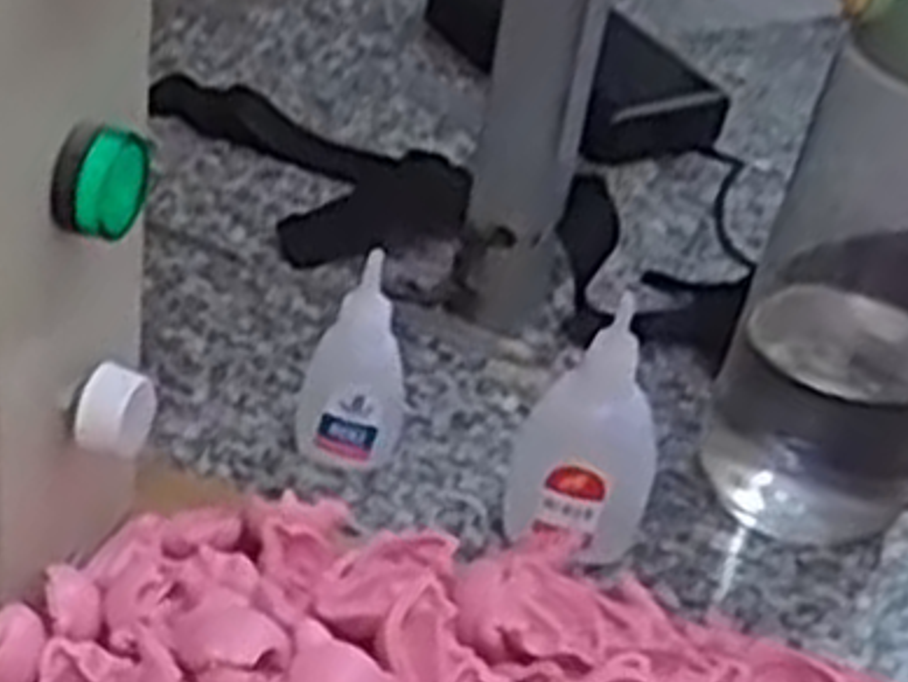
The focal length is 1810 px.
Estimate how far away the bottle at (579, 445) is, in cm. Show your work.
Edges: (628, 291), (564, 529)
Real size: about 7.9 cm
Apparent size = sqrt((628 - 564)^2 + (529 - 291)^2) = 246 px
Depth = focal length * real size / apparent size = 1810 * 7.9 / 246 = 58.1 cm
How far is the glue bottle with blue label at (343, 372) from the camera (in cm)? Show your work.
Edges: (384, 253), (330, 467)
Real size: about 7.4 cm
Apparent size = sqrt((384 - 330)^2 + (467 - 253)^2) = 221 px
Depth = focal length * real size / apparent size = 1810 * 7.4 / 221 = 60.6 cm
